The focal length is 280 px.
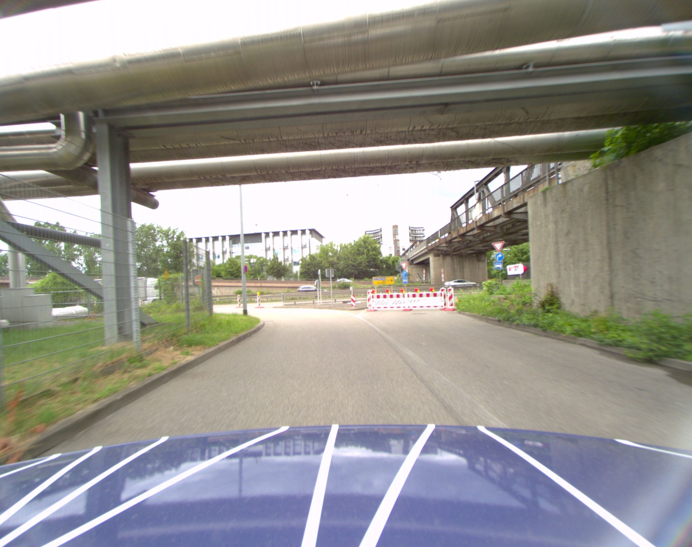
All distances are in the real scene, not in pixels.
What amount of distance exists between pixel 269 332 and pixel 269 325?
8.66 feet

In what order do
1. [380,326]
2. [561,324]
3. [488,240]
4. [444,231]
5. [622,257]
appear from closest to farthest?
[622,257]
[561,324]
[380,326]
[488,240]
[444,231]

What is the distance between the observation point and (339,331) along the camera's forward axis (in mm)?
9999

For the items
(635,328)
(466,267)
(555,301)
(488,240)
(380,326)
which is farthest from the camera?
(466,267)

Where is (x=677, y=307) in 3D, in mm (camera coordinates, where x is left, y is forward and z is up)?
(-6484, 5824, -686)

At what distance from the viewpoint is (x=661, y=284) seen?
6088mm

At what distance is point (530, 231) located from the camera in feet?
33.7

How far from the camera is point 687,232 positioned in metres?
5.65

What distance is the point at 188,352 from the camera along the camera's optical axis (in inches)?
250

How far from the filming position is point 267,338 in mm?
8921

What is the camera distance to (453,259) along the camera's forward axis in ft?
148

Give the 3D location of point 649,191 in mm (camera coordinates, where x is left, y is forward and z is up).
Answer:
(-6357, 6317, 1707)

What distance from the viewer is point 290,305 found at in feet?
88.3

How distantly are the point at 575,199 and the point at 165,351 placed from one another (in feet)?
36.8

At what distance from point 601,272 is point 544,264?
2018 millimetres

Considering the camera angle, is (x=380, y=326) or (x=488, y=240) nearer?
(x=380, y=326)

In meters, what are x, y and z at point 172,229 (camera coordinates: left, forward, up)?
(45.70, 72.77, 11.46)

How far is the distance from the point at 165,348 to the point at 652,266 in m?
10.6

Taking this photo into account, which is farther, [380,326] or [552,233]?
[380,326]

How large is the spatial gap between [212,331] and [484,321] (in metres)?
9.55

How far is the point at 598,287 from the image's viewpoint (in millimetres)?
7531

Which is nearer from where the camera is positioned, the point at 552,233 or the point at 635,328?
the point at 635,328

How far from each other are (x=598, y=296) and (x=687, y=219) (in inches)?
98.2
